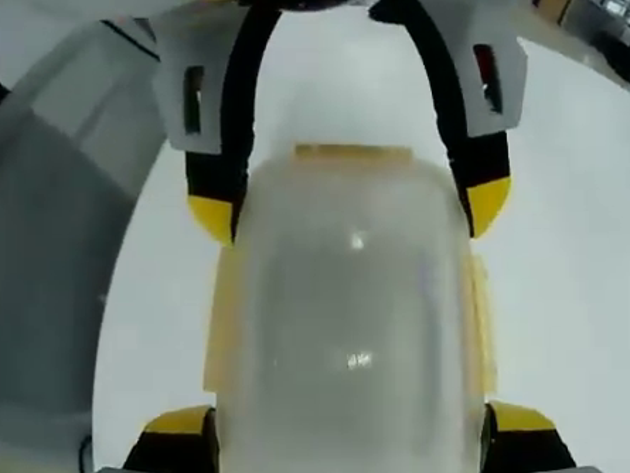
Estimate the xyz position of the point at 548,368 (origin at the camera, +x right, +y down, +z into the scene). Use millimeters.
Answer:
(163, 90, 148)

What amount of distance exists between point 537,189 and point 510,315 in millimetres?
130

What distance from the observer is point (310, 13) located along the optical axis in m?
0.42

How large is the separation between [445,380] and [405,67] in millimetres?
336

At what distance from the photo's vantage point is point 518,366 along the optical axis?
153mm

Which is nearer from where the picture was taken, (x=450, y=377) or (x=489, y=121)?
(x=489, y=121)

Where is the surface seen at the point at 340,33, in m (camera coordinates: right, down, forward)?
(0.028, -0.297, 0.363)

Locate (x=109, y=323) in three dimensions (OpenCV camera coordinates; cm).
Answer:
(-16.8, 6.4, 19.3)

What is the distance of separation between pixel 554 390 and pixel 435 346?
125mm

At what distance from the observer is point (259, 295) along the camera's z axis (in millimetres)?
140

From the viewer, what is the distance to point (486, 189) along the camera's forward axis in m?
0.10

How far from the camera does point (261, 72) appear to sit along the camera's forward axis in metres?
0.32

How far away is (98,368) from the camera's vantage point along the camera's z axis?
177mm

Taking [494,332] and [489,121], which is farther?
[494,332]

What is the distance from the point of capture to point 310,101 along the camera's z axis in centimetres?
28.1

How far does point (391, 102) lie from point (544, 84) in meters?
0.28

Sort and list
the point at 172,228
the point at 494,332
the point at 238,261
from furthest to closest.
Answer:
1. the point at 172,228
2. the point at 494,332
3. the point at 238,261

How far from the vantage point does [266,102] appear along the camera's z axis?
28.7 centimetres

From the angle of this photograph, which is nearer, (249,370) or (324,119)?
(249,370)

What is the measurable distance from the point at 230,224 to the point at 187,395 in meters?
0.12

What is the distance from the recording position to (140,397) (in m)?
0.17

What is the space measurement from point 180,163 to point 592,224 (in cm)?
39.9

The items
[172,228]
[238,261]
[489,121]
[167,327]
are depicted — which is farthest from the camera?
[172,228]
